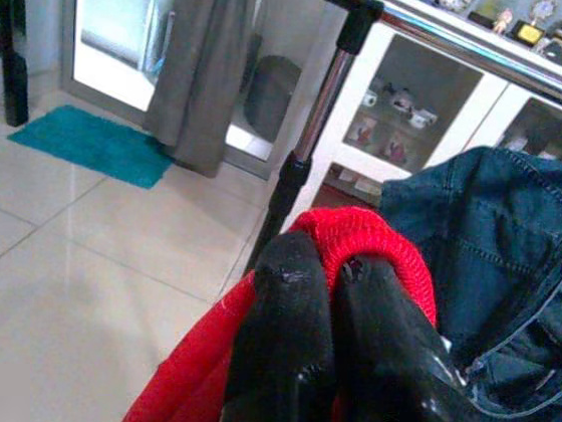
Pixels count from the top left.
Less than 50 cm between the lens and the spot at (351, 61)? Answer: Yes.
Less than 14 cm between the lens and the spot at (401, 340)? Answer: Yes.
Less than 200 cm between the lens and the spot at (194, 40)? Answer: Yes.
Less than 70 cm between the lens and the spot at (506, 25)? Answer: No.
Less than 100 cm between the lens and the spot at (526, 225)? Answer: Yes.
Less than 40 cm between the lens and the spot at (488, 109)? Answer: No.
